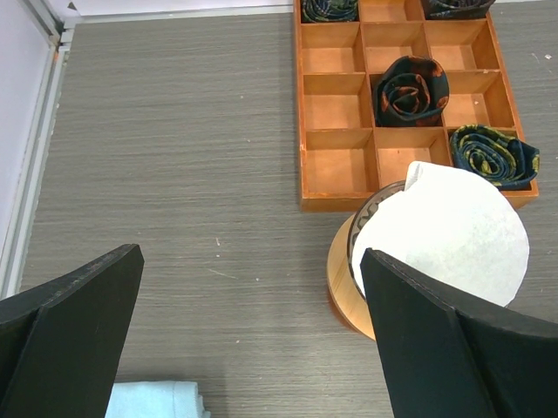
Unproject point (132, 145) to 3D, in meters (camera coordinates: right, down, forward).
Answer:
(-0.201, -0.087, 0.505)

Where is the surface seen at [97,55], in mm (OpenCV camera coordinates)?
(-280, -237, 561)

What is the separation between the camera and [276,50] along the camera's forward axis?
1.839 feet

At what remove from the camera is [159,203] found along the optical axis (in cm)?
47.6

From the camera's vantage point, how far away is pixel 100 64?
0.555 meters

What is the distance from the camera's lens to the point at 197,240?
0.458 meters

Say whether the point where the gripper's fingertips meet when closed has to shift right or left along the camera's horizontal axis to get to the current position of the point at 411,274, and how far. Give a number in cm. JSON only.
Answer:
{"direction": "right", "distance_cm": 5.1}

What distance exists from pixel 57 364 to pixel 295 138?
1.479 ft

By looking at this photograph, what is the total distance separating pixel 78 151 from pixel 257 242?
0.282 m

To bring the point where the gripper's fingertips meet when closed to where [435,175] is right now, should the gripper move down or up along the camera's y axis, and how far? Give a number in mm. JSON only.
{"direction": "up", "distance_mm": 40}

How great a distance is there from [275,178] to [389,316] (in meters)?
0.376

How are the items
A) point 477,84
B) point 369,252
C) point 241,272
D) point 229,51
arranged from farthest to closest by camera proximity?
point 229,51 > point 477,84 > point 241,272 > point 369,252

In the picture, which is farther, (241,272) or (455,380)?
(241,272)

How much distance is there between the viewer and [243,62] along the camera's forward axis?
554mm

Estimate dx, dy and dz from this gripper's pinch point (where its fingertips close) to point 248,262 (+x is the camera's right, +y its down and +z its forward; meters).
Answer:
(-0.026, 0.045, 0.300)

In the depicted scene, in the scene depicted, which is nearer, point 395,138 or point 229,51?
point 395,138

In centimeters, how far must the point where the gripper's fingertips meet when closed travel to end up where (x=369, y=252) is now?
4.6

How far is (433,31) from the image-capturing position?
530mm

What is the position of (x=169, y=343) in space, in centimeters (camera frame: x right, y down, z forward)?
(-12.4, 15.2, 41.6)

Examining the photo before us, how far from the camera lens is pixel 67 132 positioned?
51.3 cm

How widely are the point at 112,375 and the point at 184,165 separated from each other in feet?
1.313

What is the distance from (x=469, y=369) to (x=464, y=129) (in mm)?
430

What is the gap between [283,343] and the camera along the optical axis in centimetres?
41.7

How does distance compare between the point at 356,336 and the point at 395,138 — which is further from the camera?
the point at 395,138

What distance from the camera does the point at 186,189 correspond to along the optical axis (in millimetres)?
482

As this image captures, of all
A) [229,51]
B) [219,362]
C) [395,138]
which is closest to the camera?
[219,362]

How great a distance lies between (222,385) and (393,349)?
334 mm
